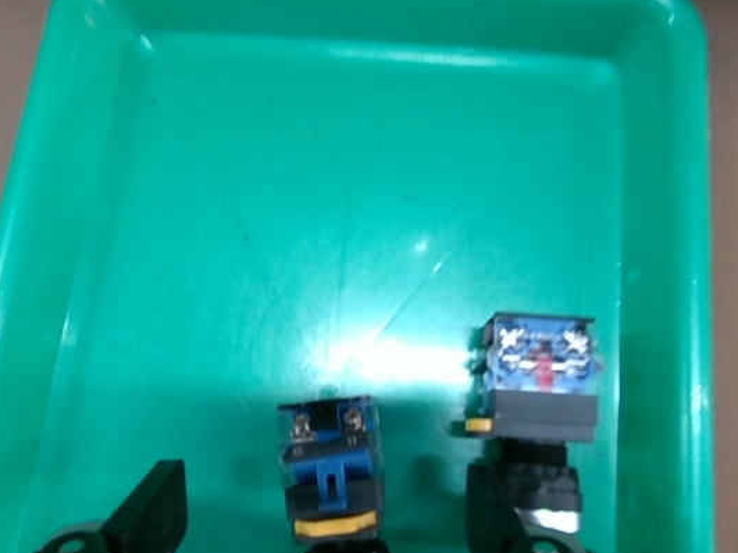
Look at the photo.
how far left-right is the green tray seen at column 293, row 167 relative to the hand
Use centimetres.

1.8 centimeters left.

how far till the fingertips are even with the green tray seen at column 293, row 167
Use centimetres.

6.7 centimeters.

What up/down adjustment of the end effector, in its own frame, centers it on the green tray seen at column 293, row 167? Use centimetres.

10.1 centimeters up.

